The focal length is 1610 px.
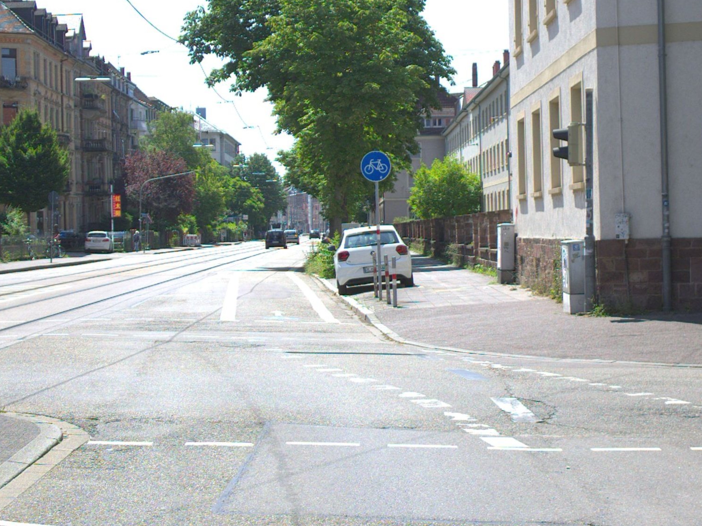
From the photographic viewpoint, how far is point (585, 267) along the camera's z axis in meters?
23.8

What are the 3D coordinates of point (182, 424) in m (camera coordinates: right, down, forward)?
(-1.28, 1.22, 12.24)

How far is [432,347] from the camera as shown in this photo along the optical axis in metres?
20.9

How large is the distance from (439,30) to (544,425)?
52666 millimetres

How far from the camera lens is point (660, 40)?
75.4 feet

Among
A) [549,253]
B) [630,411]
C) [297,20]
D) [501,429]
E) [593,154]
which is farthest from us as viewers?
[297,20]

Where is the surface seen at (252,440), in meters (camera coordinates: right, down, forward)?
(-0.71, 1.26, 11.50)

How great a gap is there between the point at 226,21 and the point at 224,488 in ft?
174

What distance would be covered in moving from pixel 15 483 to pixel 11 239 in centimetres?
6749

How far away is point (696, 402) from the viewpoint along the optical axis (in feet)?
45.0

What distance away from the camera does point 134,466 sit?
33.7 ft

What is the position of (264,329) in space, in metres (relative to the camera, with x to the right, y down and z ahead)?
(-1.30, 0.99, 24.10)

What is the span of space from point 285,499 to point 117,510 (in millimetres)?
974

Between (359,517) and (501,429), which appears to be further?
(501,429)

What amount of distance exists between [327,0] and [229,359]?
35.6m

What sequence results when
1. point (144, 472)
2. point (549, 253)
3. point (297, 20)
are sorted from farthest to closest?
point (297, 20)
point (549, 253)
point (144, 472)

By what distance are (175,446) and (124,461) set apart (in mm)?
743

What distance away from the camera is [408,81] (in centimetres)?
5250

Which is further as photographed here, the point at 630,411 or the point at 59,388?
the point at 59,388

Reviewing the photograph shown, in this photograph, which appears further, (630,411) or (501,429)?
(630,411)

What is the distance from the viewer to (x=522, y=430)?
12.4 m

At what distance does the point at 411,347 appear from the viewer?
822 inches

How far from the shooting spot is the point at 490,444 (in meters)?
11.6
